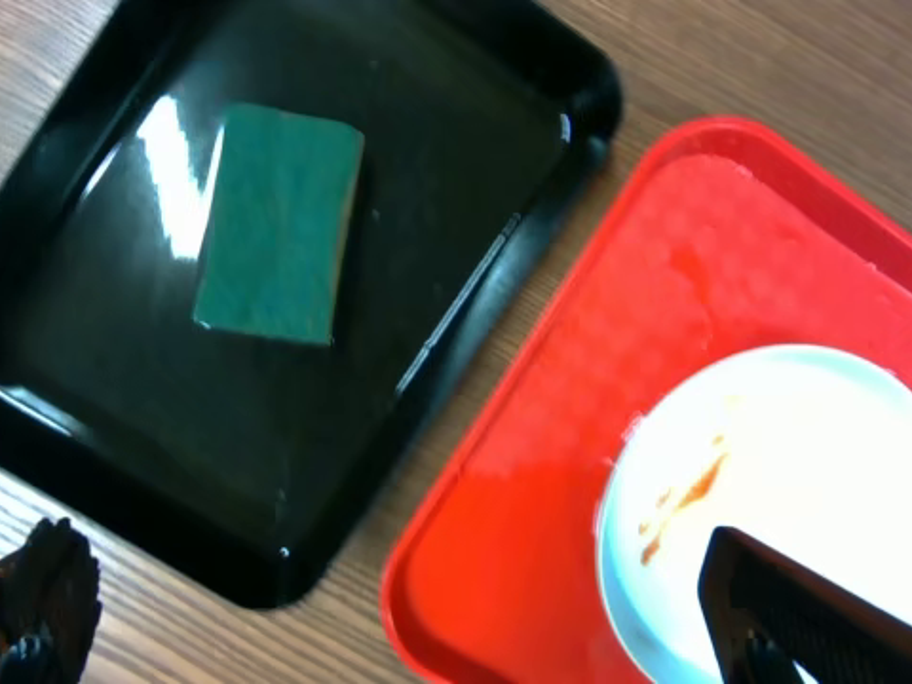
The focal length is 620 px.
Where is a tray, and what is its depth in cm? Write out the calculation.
Pixel: (217, 439)
Edge pixels: (58, 102), (462, 365)
Span in pixels = sqrt((462 - 58)^2 + (365 - 102)^2) = 482 px
Actual span: about 19.9 cm
Depth = focal length * actual span / span in pixels = 620 * 19.9 / 482 = 25.6 cm
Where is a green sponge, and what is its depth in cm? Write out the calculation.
Pixel: (289, 152)
Edge pixels: (259, 336), (296, 115)
Span in pixels = sqrt((296 - 259)^2 + (336 - 115)^2) = 224 px
Actual span: about 9.0 cm
Depth = focal length * actual span / span in pixels = 620 * 9.0 / 224 = 24.9 cm
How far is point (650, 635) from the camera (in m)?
0.307
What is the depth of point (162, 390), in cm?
27.8
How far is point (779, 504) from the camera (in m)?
0.308
